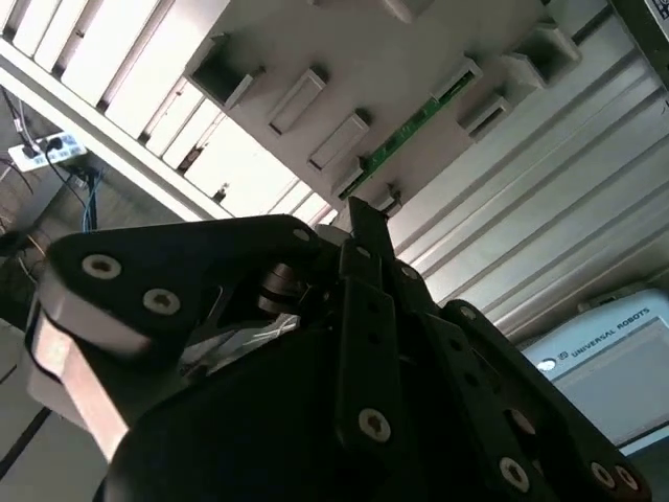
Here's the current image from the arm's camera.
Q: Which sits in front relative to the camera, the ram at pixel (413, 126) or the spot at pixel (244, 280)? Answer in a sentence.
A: The spot at pixel (244, 280) sits closer.
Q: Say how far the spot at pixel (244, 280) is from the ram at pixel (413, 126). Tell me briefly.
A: Estimated: 9.8 in.
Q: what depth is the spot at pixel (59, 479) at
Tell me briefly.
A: Depth: 50.8 in.
